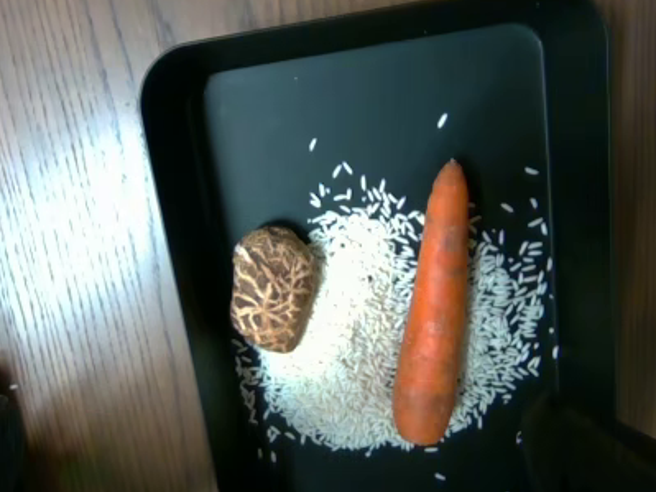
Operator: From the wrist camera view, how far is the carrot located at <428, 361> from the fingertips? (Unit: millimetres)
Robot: Around 172 millimetres.
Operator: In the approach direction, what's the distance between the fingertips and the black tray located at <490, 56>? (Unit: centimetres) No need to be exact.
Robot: Around 18 centimetres.
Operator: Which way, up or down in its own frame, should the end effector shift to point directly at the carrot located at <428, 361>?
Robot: Down.
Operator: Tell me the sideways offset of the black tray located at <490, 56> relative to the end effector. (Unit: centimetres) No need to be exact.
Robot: 10 centimetres to the right.
